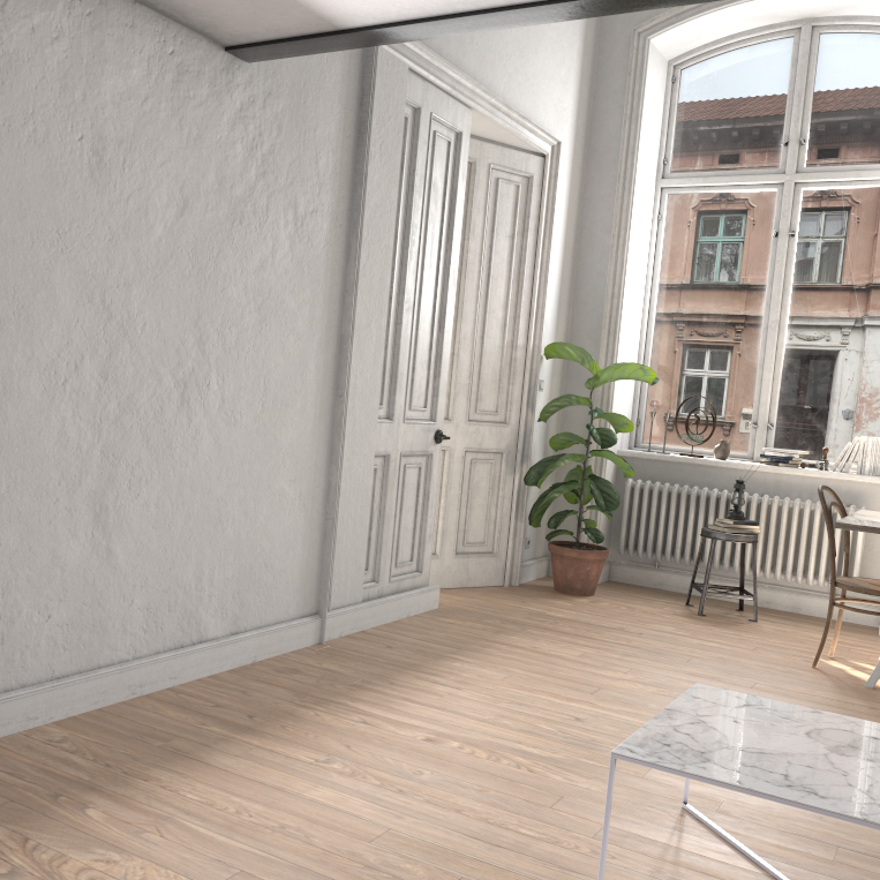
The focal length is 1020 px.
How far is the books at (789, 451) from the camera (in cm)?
678.8
